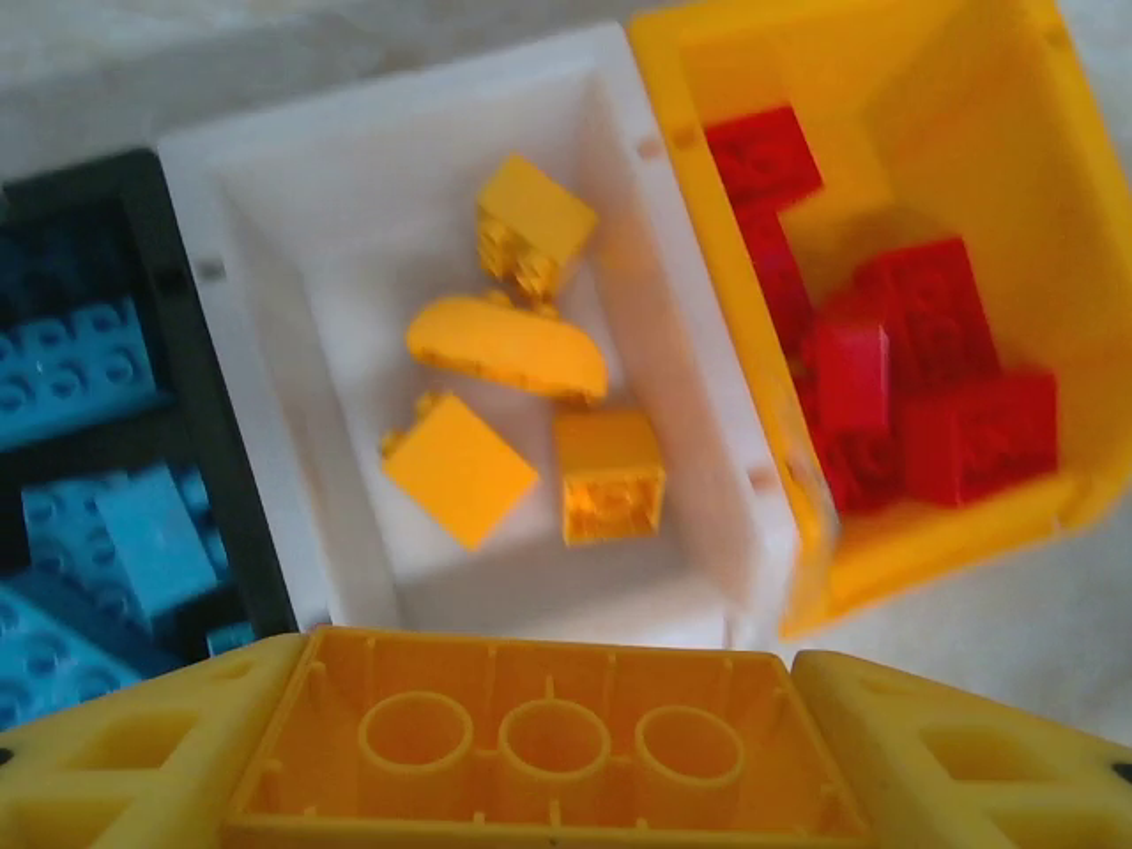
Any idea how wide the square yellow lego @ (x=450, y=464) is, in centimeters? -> 3.8 centimeters or so.
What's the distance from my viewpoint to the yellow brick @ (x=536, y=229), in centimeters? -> It's 20.3 centimeters away.
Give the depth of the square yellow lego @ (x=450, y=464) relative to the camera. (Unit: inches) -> It's roughly 8.2 inches from the lens.
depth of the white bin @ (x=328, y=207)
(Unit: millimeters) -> Around 205 millimeters.
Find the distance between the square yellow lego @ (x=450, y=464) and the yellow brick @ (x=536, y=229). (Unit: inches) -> About 2.9 inches.
